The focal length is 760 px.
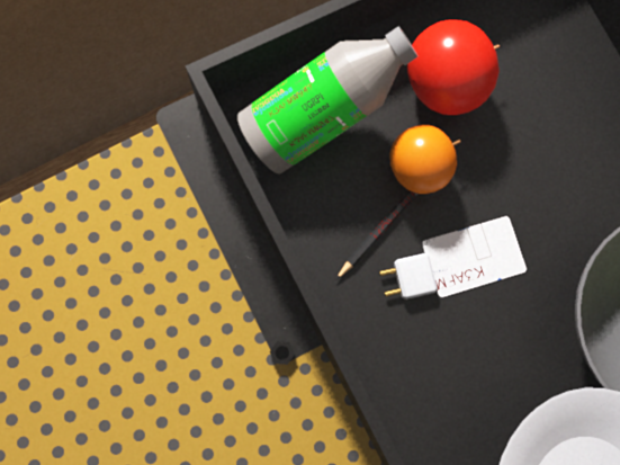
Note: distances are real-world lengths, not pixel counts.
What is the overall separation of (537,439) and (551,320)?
12.9cm

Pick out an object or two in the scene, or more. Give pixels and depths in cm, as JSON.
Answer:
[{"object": "card", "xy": [474, 256], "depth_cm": 69.4}, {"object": "plug", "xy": [413, 277], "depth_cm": 67.5}, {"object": "pencil", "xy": [378, 232], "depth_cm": 68.7}, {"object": "bottle", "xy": [323, 99], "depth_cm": 62.2}]

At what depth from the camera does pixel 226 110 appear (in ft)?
2.323

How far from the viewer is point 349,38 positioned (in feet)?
2.377

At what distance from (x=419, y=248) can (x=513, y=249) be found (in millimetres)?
89

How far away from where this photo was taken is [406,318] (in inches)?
26.90

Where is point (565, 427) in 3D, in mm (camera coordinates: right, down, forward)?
(207, 158, 609)

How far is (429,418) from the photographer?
0.670 metres

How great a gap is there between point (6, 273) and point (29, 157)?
0.889 meters

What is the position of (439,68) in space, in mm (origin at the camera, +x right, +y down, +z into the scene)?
(111, -141, 643)

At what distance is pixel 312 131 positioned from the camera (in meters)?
0.635

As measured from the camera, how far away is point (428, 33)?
0.659 m

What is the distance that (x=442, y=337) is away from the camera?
26.84 inches

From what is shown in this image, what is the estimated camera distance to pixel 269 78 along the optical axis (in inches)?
28.14

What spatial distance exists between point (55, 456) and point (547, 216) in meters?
0.486
